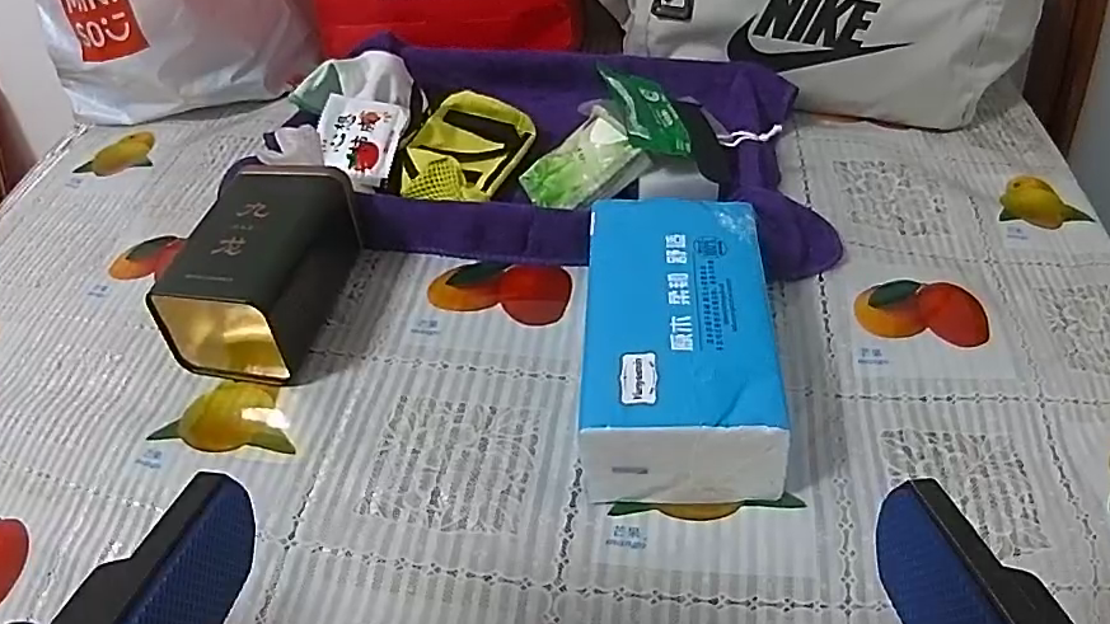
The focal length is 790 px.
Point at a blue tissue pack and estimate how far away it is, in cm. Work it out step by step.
Location: (680, 383)
Edges: (582, 351), (776, 351)
Size in pixels = 776 − 582 = 194 px
Physical size ≈ 8.4 cm
Depth = focal length × physical size ÷ size in pixels = 790 × 8.4 ÷ 194 = 34.2 cm
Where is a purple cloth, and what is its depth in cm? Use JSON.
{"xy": [547, 84], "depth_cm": 61.4}
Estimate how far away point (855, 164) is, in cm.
53.4
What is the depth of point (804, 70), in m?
0.564
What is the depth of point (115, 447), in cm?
36.6
